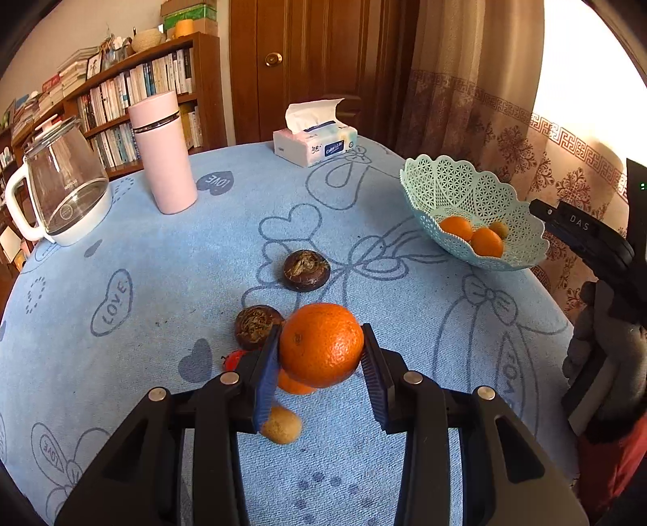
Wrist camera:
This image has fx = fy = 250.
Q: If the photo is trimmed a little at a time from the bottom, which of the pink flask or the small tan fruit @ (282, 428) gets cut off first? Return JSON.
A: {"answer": "the small tan fruit"}
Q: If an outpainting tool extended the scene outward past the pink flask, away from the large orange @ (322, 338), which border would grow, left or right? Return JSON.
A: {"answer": "left"}
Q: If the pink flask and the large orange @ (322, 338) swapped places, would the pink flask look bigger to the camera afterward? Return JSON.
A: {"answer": "yes"}
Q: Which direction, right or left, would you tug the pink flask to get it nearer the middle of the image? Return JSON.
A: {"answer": "right"}
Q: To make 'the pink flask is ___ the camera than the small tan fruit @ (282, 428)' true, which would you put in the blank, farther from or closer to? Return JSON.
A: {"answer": "farther from"}
